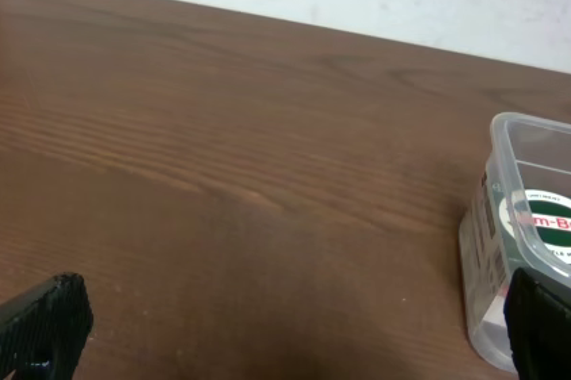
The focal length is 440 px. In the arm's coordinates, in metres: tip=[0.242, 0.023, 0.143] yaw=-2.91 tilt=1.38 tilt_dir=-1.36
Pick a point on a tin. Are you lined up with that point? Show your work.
Tin: pixel (556, 226)
Where the gripper would land if lowered straight down: below the image
Error right in the image ≈ 0.169 m
Error up in the image ≈ 0.115 m
Image right, in the arm's axes = (cos(yaw), sin(yaw)) = (cos(-2.91), sin(-2.91)) = (-0.973, -0.230)
Image up, in the arm's axes = (-sin(yaw), cos(yaw)) = (0.230, -0.973)
Move = error right × image right + error up × image up = 0.169 × (-0.973, -0.230) + 0.115 × (0.230, -0.973) = (-0.138, -0.151) m
New position = tip + move = (0.242, 0.023) + (-0.138, -0.151) = (0.104, -0.128) m
Distance to move = √((-0.138)² + (-0.151)²) = 0.205 m
Lined up (within 0.02 m)? 0.205 ≥ 0.02, so no
